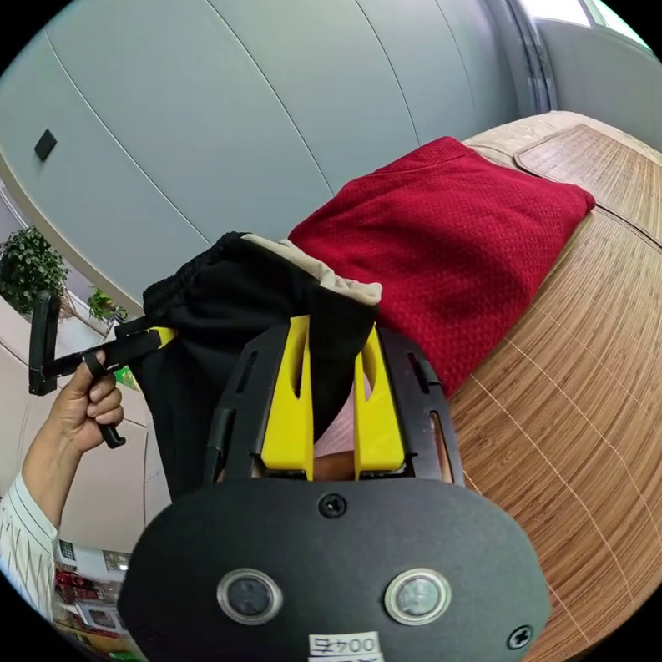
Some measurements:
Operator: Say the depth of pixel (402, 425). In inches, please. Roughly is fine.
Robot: Approximately 3 inches.
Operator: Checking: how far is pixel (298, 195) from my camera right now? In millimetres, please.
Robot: The depth is 785 millimetres.
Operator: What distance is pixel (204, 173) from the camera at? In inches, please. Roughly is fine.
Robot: Its depth is about 23 inches.
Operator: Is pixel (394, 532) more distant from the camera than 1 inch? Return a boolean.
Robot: true
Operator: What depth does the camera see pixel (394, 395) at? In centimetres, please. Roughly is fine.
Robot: It's roughly 8 centimetres from the lens.
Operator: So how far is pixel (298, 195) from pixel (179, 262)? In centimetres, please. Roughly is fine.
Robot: The distance is about 51 centimetres.
